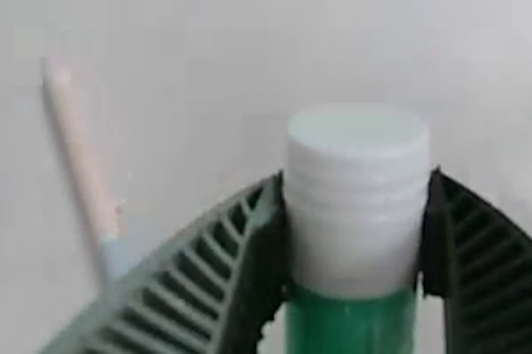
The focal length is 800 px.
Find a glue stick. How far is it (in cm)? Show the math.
Position in the image: (358, 162)
Edges: (290, 294), (415, 294)
Apparent size = 415 − 290 = 125 px
Physical size ≈ 1.9 cm
Depth = focal length × physical size / apparent size = 800 × 1.9 / 125 = 12.2 cm
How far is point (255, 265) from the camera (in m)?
0.113
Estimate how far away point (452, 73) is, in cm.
36.3
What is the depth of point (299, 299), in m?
0.125
